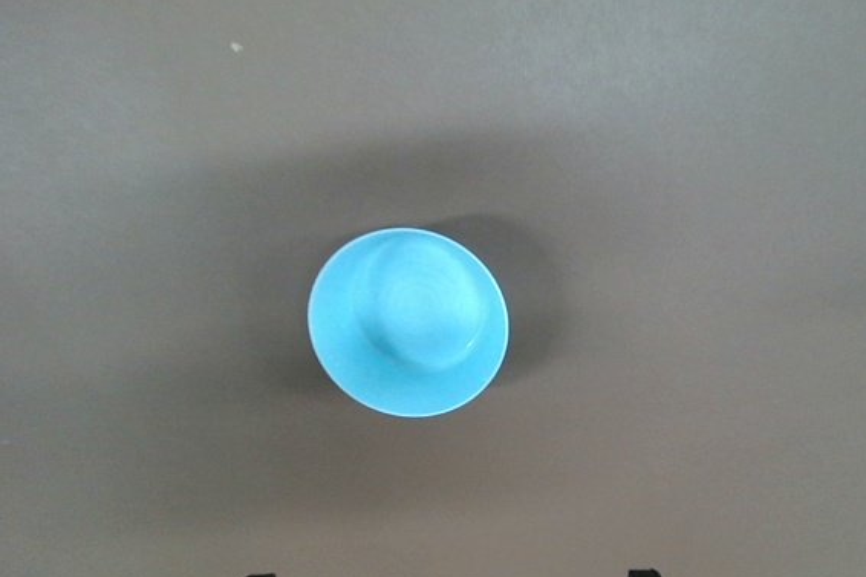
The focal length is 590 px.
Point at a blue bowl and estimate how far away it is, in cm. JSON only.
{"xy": [409, 326], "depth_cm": 39.8}
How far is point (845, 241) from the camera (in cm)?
36.3
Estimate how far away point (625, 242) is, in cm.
37.1
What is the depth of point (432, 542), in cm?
47.1
